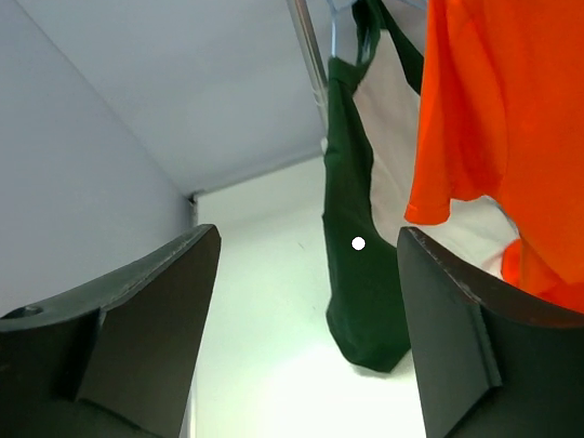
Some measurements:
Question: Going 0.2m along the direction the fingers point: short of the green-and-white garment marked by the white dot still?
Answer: no

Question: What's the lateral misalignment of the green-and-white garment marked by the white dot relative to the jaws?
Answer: right 0.042m

